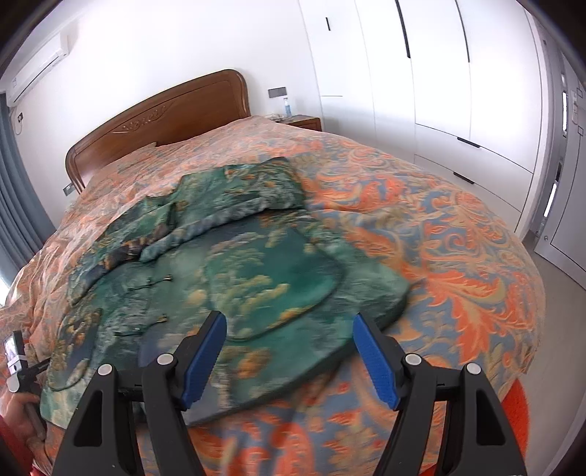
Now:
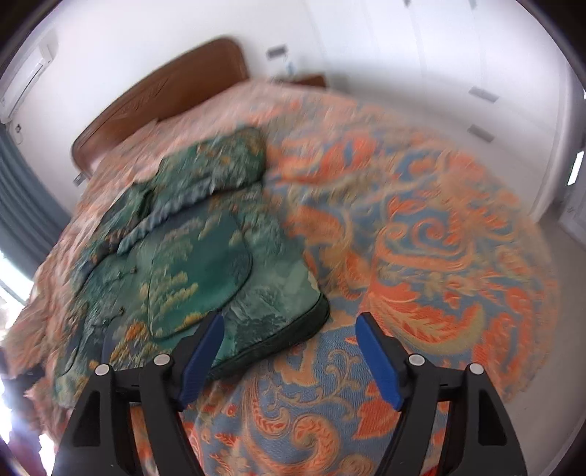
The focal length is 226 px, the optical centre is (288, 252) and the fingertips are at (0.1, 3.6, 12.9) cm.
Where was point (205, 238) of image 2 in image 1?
[275, 247]
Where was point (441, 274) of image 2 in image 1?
[472, 263]
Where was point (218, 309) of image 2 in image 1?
[320, 302]
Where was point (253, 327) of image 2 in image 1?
[375, 305]
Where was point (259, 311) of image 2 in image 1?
[372, 294]
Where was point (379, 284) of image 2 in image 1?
[434, 274]
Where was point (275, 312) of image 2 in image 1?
[387, 294]
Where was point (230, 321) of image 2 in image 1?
[346, 306]
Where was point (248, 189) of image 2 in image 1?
[297, 211]
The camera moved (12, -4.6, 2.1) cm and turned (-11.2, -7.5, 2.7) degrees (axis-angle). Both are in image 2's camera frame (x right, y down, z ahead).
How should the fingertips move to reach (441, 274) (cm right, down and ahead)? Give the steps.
Match in image 1: (472, 263)
Lens distortion: too large to triangulate
Depth ≈ 14.9 cm
Right of the camera ≈ 12.1 cm
Down from the camera ≈ 1.7 cm
From the fingertips = (right, down, depth) − fingertips = (12.1, 1.7, 14.9) − (0.1, 3.6, 12.9) = (12.0, -1.9, 2.0) cm
Is that point where the fingertips would close? no
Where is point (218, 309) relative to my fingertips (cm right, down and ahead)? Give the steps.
Match in image 1: (320, 302)
Lens distortion: small
Without the rotation = (320, 302) rotated by (11.2, 7.5, -2.7) degrees = (351, 255)
Shift in x = 351 − 218 = 133 px
Pixels from centre = 351 − 288 = 63 px
Depth = (focal length × move right − pixels from centre × move ahead) ÷ shift = (226 × 12 − 63 × 2.1) ÷ 133 = (2712 − 132.3) ÷ 133 = 2579.7 ÷ 133 = 19.4 cm
Right of the camera ≈ -6.4 cm
Down from the camera ≈ 5.2 cm
From the fingertips = (right, down, depth) − fingertips = (-6.4, 5.2, 19.4) − (0.1, 3.6, 12.9) = (-6.5, 1.6, 6.5) cm
Is that point where the fingertips would close? no
